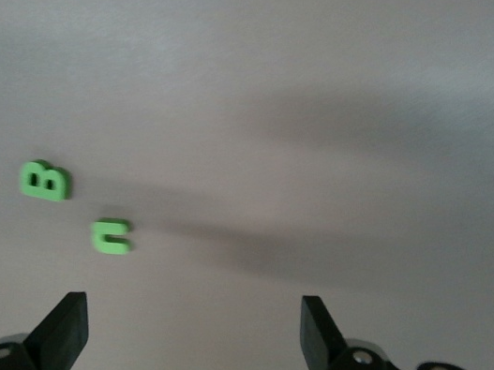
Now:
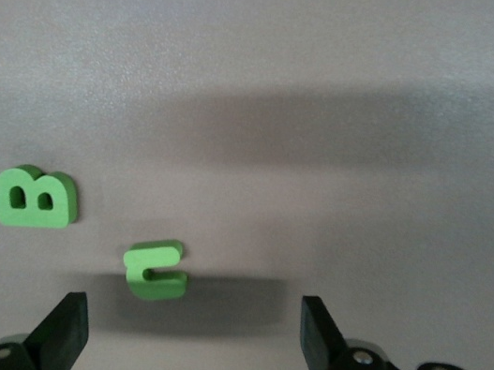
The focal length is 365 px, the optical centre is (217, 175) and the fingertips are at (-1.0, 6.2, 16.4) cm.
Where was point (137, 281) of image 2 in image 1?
[97, 241]
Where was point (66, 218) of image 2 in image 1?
[60, 196]
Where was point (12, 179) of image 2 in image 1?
[31, 168]
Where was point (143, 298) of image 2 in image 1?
[101, 251]
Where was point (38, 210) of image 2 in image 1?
[45, 189]
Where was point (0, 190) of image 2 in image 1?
[23, 174]
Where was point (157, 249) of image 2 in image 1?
[112, 224]
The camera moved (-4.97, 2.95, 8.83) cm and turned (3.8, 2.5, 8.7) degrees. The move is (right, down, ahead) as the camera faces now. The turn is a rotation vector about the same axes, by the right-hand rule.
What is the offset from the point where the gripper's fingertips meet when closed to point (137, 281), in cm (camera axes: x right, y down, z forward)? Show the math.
In image 1: (97, 241)
Lens distortion: small
Without the rotation = (97, 241) rotated by (-3.8, -2.5, -8.7) degrees = (91, 287)
Shift in x = 91 - 137 = -46 px
Pixels from centre = 91 - 217 = -126 px
Depth = (focal length × move right - pixels from centre × move ahead) / shift = (365 × (-4.97) - (-126) × 8.83) / (-46) = (-1814.05 - (-1112.58)) / (-46) = -701.47 / (-46) = 15.2 cm
Right of the camera = (x - centre x) × depth / focal length = (137 - 217) × 15.2 / 365 = -3.3 cm
Down from the camera = (y - centre y) × depth / focal length = (281 - 175) × 15.2 / 365 = 4.4 cm
Offset = (right, down, depth) - fingertips = (-3.3, 4.4, 15.2) - (-1.0, 6.2, 16.4) = (-2.3, -1.8, -1.2) cm
Between the fingers? no
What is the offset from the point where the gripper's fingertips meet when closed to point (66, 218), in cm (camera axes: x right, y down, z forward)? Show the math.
In image 1: (60, 196)
Lens distortion: small, but the parallax is too slight for a reliable depth
Depth by eye ≈ 15.0 cm
Right of the camera = (x - centre x) × depth / focal length = (66 - 217) × 15.0 / 365 = -6.2 cm
Down from the camera = (y - centre y) × depth / focal length = (218 - 175) × 15.0 / 365 = 1.8 cm
Offset = (right, down, depth) - fingertips = (-6.2, 1.8, 15.0) - (-1.0, 6.2, 16.4) = (-5.2, -4.4, -1.4) cm
Between the fingers? no
